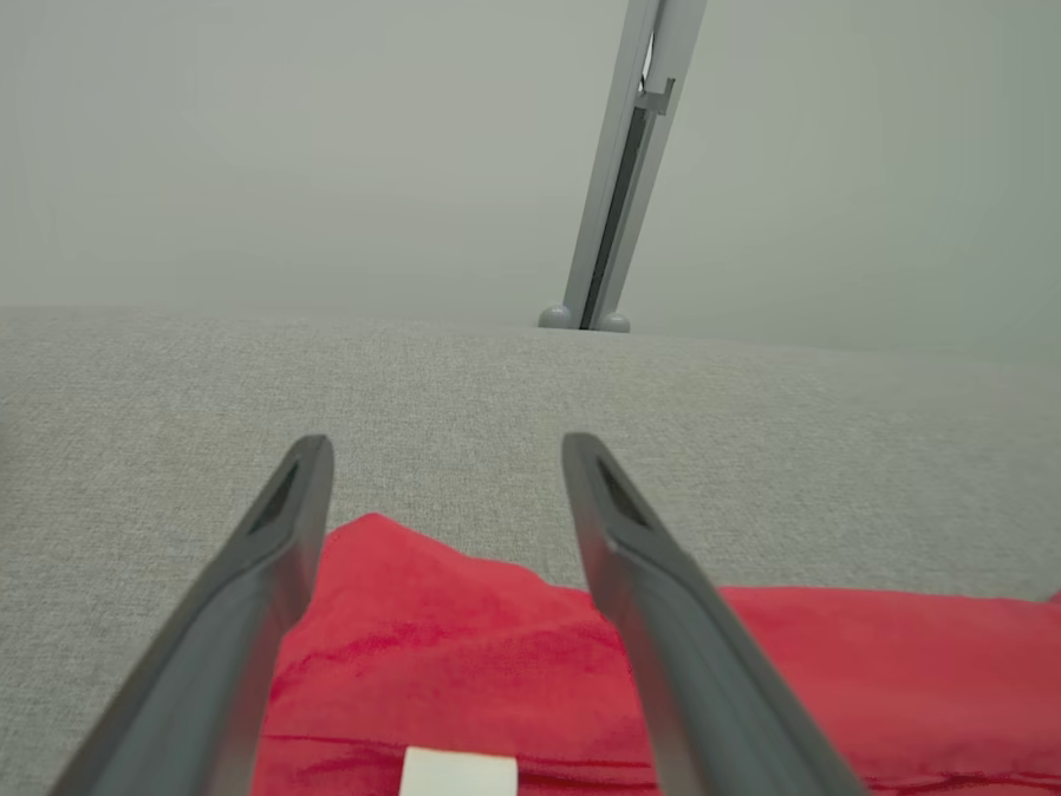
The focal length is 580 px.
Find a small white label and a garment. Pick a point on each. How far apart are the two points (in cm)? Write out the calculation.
Small white label: pixel (438, 777), depth: about 12.8 cm
Garment: pixel (1010, 704), depth: about 16.3 cm
Gap in the image plane: about 16.7 cm
Depth gap = 16.3 - 12.8 = 3.5 cm
Total distance = sqrt(gap in the image plane^2 + depth gap^2) = sqrt(16.7^2 + 3.5^2) = 17.1 cm
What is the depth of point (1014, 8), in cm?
54.1
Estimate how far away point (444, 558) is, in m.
0.18
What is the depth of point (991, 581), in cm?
22.7
